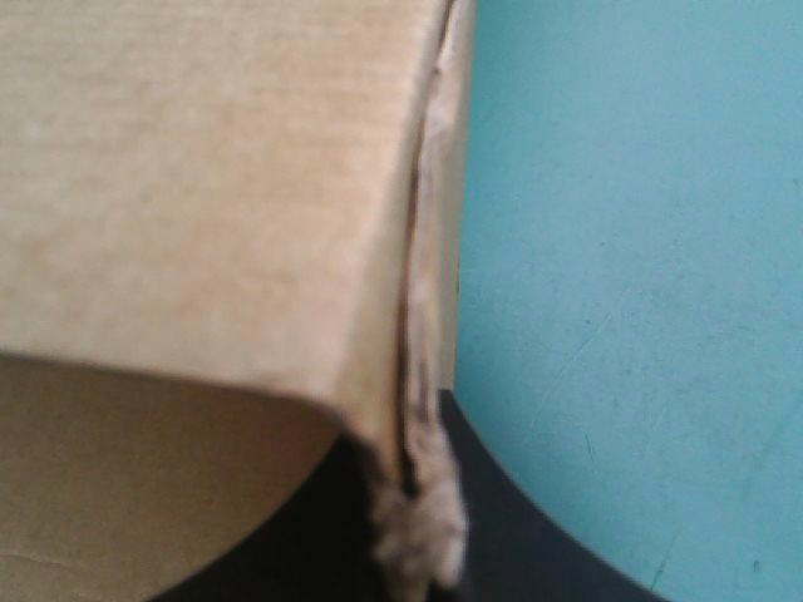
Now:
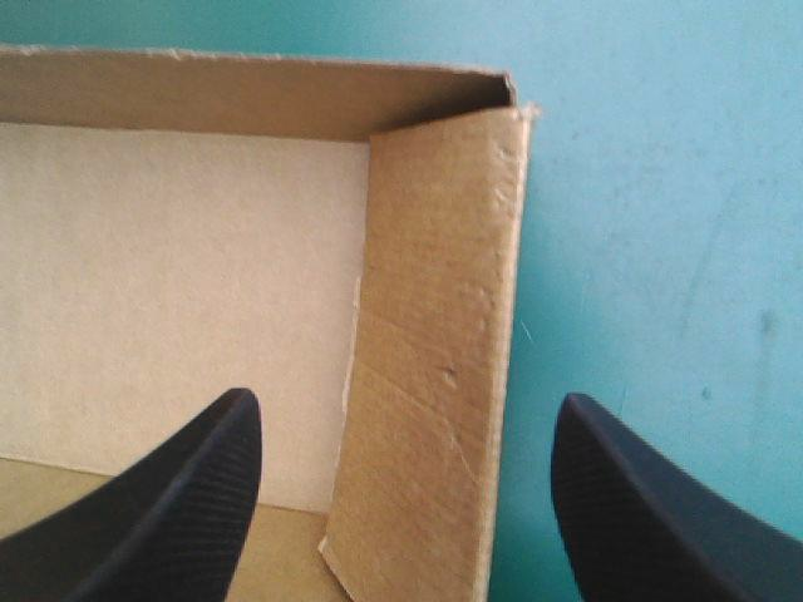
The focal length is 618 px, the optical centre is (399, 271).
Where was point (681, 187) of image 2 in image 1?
[770, 352]
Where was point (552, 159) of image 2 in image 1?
[652, 292]
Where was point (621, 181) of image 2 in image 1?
[714, 330]
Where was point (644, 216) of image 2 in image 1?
[729, 368]
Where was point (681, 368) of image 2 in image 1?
[737, 527]
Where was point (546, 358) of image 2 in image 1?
[602, 474]
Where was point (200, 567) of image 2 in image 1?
on the gripper
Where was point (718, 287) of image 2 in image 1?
[788, 457]
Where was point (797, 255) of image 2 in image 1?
out of view
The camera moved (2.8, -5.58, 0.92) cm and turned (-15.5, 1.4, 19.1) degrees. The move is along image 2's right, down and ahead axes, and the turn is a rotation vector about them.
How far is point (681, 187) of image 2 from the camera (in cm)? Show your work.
Same point in image 1: (770, 352)
Lens distortion: small
Corrected for the turn = (770, 352) rotated by (15.5, -1.4, -19.1) degrees = (738, 61)
Parallax in y = 61 - 187 = -126 px
Pixels from centre = 61 - 271 = -210 px
Depth = (focal length * move down - pixels from centre * move ahead) / parallax = (618 * (-5.58) - (-210) * 0.92) / (-126) = (-3448.44 - (-193.2)) / (-126) = -3255.24 / (-126) = 25.8 cm
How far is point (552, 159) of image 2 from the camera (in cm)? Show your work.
Same point in image 1: (652, 292)
Lens distortion: small
Corrected for the turn = (652, 292) rotated by (15.5, -1.4, -19.1) degrees = (610, 40)
Parallax in y = 40 - 159 = -119 px
Pixels from centre = 40 - 271 = -231 px
Depth = (focal length * move down - pixels from centre * move ahead) / parallax = (618 * (-5.58) - (-231) * 0.92) / (-119) = (-3448.44 - (-212.52)) / (-119) = -3235.92 / (-119) = 27.2 cm
